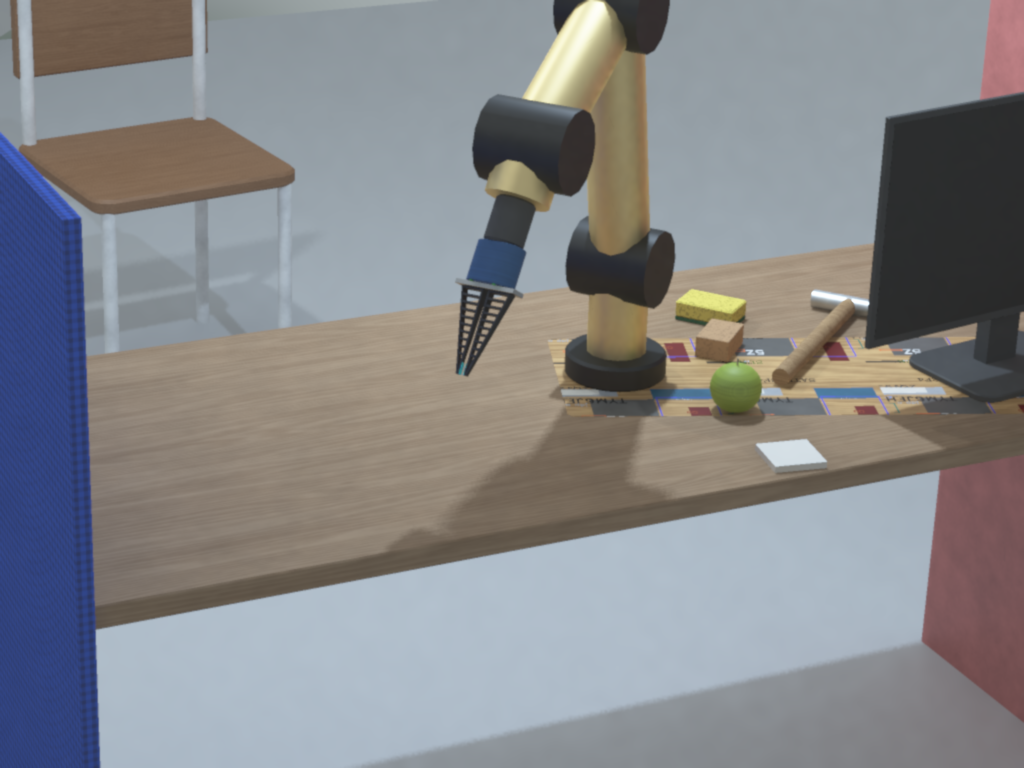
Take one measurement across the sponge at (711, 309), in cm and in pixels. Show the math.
True size ≈ 9.9 cm
Edge pixels: (676, 303), (744, 316)
Size in pixels = √((744 - 676)² + (316 - 303)²) = 69 px
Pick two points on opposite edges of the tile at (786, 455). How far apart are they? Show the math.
True size ≈ 7.5 cm
Edge pixels: (762, 458), (819, 453)
Size in pixels = √((819 - 762)² + (458 - 453)²) = 57 px
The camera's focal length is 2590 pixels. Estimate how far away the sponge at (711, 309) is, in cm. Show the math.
Distance from the camera = focal length · true size / size in pixels = 2590 · 9.9 / 69 = 371.6 cm
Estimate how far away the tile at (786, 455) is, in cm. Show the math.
Distance from the camera = focal length · true size / size in pixels = 2590 · 7.5 / 57 = 340.8 cm
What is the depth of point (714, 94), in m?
7.30
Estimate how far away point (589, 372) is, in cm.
342.9
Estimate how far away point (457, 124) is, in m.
6.96
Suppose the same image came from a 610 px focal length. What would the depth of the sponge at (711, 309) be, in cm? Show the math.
Distance from the camera = focal length · true size / size in pixels = 610 · 9.9 / 69 = 87.5 cm
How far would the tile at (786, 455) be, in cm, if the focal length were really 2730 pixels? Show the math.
Distance from the camera = focal length · true size / size in pixels = 2730 · 7.5 / 57 = 359.2 cm
